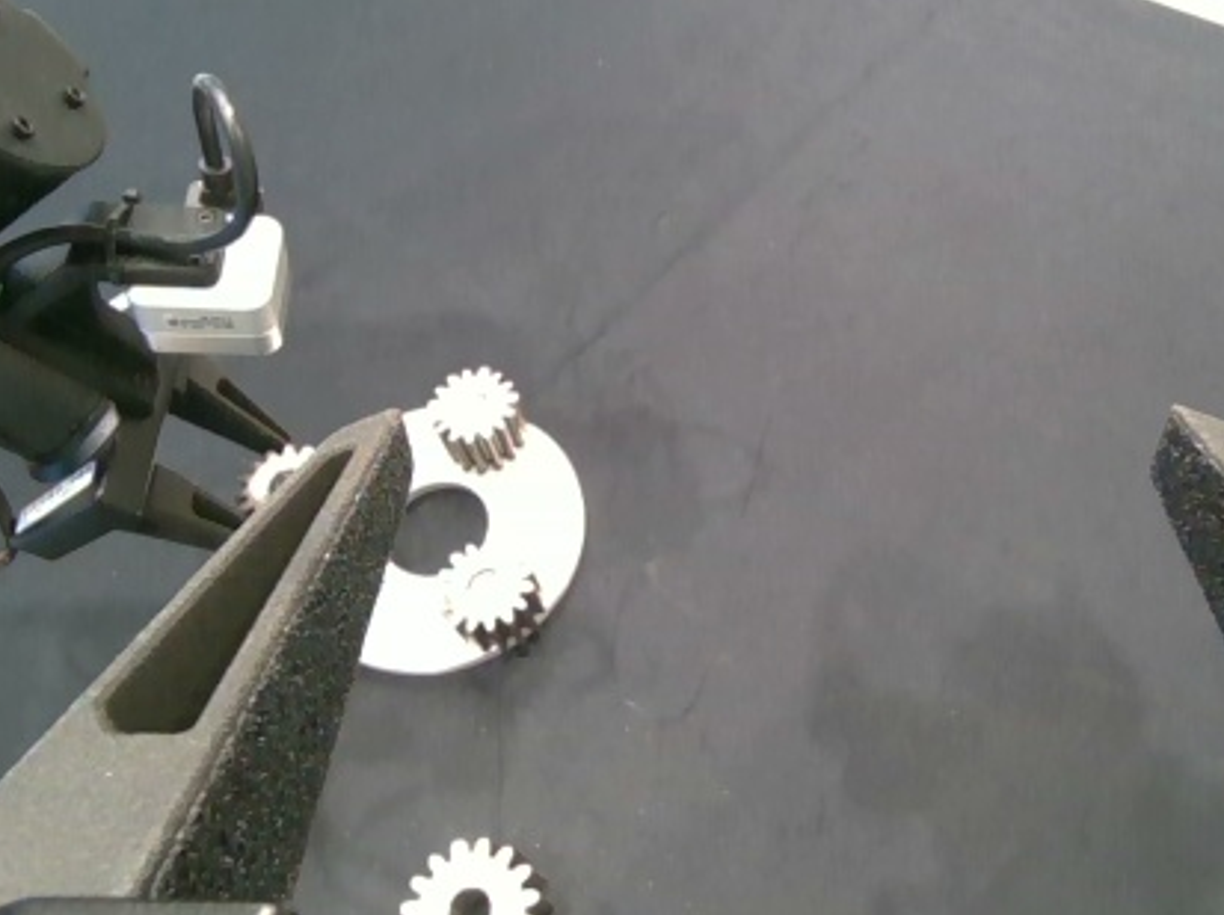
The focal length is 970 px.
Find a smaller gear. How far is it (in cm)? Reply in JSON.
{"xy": [475, 407], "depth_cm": 43.2}
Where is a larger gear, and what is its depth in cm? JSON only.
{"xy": [475, 910], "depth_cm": 35.9}
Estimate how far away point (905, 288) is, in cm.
51.2
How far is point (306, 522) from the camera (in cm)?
10.3
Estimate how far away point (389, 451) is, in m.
0.116
